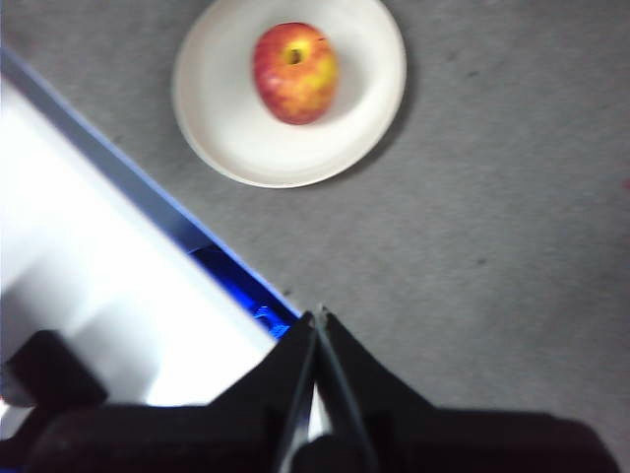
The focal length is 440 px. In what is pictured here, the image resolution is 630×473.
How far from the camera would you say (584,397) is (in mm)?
337

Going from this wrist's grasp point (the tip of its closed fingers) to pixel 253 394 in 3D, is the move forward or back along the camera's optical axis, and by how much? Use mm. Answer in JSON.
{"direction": "back", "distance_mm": 51}

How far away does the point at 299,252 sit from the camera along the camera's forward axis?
380 millimetres

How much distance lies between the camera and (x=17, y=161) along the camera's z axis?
0.424 metres

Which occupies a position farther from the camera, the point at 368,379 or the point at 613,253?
the point at 613,253

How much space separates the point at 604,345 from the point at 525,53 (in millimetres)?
249

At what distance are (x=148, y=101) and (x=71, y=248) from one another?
153 mm

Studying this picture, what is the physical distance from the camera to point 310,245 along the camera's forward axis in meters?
0.380

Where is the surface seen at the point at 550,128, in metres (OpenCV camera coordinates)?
(0.190, -0.089, 0.373)

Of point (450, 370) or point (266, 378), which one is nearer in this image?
point (266, 378)

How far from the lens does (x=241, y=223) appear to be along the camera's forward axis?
15.32 inches

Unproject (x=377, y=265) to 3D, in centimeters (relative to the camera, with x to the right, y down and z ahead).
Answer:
(4.6, 2.6, 37.1)

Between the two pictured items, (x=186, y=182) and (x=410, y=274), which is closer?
(x=410, y=274)

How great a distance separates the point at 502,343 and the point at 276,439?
323 millimetres

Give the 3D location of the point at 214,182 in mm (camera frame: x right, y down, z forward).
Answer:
(-98, -47, 398)

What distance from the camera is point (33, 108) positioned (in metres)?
0.435

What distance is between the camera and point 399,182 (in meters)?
0.381

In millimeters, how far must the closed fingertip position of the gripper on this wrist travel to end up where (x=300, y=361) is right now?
37

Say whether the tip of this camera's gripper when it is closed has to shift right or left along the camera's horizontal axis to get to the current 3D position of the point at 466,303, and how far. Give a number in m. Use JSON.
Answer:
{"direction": "right", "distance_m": 0.115}

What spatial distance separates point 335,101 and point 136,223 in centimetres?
20.8

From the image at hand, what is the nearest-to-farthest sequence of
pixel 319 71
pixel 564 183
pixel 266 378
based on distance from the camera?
pixel 266 378 → pixel 319 71 → pixel 564 183

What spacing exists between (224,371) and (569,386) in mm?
271

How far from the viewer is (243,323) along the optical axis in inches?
14.82

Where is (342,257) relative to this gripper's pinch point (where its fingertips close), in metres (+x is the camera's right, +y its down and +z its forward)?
(0.016, -0.007, 0.242)

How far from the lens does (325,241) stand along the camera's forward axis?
0.380m

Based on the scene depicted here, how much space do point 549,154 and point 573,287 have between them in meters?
0.110

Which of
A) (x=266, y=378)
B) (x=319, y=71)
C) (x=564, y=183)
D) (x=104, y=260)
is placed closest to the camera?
(x=266, y=378)
